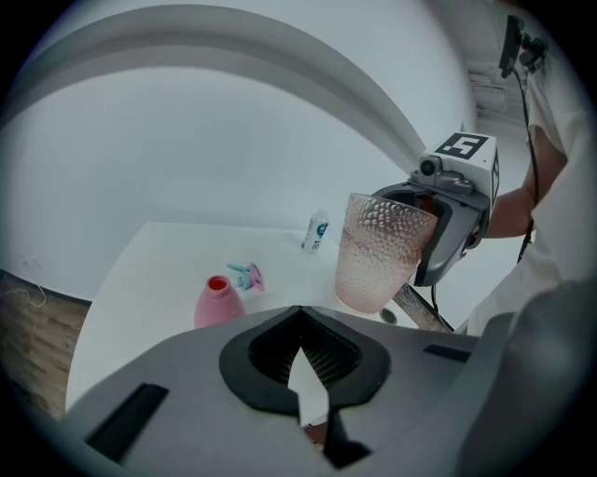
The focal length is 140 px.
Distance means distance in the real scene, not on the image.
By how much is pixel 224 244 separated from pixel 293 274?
0.795ft

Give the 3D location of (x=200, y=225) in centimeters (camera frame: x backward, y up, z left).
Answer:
(-46.9, 4.9, 37.6)

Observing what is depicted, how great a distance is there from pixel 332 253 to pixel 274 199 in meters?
0.345

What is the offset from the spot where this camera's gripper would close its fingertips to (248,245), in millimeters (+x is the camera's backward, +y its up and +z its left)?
(-355, 30, 181)

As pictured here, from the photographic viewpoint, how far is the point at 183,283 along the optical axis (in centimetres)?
25.5

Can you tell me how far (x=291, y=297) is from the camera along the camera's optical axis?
1.091 feet

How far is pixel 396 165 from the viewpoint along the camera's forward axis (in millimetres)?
798

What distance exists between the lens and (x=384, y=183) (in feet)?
2.732

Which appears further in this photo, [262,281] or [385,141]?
[385,141]

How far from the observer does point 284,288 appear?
35.1cm

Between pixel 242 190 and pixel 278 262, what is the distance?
1.079 feet

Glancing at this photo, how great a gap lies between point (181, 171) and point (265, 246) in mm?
424

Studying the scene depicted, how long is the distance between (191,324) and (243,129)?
59.9cm

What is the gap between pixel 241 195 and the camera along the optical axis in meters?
0.537

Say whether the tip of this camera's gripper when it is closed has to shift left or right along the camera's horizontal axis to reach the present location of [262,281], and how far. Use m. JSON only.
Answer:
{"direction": "left", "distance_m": 0.102}

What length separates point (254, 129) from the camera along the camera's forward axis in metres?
0.432

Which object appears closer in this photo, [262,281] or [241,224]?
[262,281]

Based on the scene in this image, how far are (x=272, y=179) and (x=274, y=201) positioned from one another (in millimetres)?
99

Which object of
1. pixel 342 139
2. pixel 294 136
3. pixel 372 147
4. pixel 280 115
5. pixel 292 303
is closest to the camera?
pixel 292 303

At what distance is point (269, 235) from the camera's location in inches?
22.30

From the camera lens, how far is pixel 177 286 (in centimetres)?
24.3

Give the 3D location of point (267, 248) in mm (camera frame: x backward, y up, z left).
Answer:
(-483, -34, 112)

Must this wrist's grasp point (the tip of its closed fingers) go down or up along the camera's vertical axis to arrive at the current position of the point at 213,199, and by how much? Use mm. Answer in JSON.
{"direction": "up", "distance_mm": 208}

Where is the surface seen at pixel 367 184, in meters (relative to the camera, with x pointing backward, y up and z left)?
(-0.781, 0.330, -0.420)

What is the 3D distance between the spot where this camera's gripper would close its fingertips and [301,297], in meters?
0.251

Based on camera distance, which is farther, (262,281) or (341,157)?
(341,157)

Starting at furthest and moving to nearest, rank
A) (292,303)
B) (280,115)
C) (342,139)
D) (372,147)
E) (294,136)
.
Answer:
(372,147)
(342,139)
(294,136)
(280,115)
(292,303)
